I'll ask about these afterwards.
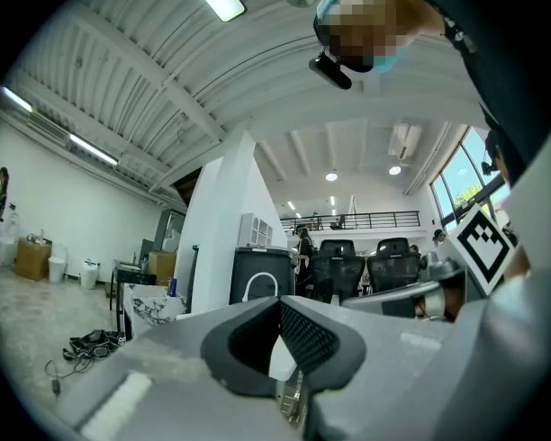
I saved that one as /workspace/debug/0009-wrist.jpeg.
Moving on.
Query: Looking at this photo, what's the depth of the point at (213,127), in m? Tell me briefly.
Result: It's 1.48 m away.
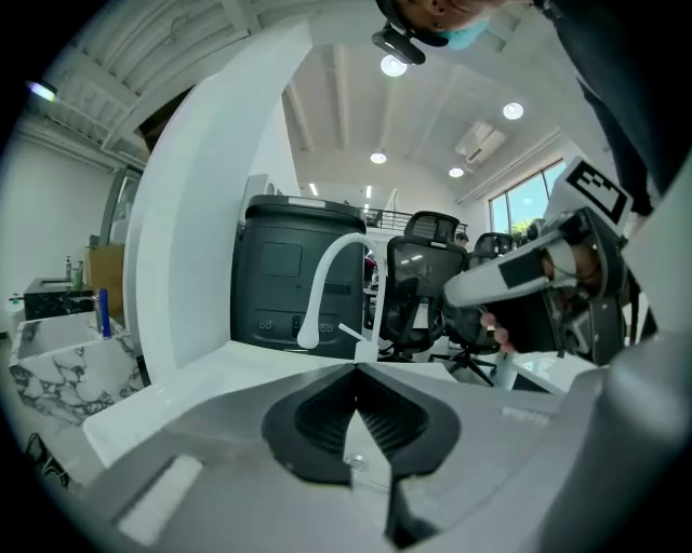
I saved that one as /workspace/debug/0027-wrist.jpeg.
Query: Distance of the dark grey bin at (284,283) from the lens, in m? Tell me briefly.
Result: Somewhere near 0.57 m.
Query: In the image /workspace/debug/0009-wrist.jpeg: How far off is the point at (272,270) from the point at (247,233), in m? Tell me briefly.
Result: Around 1.52 m, point to point.
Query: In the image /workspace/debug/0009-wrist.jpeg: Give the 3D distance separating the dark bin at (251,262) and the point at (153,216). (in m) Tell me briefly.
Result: About 3.65 m.
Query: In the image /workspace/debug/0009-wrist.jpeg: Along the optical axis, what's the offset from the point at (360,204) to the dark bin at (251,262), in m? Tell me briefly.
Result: Close to -4.32 m.
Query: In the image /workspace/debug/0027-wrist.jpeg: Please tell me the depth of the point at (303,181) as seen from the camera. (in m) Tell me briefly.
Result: Maybe 4.98 m.
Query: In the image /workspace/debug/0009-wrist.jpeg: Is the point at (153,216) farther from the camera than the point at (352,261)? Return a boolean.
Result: True
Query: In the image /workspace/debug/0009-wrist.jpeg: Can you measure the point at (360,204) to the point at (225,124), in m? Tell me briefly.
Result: That's roughly 5.94 m.
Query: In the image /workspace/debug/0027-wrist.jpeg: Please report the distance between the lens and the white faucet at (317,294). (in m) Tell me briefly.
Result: I'd estimate 0.21 m.
